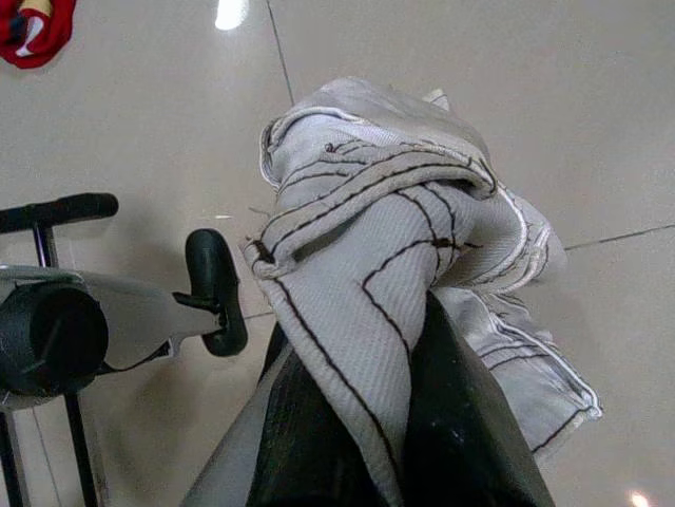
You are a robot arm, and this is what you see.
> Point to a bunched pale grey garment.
389,243
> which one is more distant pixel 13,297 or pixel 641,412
Pixel 641,412
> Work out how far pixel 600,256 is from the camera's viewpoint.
565 millimeters
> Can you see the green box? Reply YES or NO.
NO
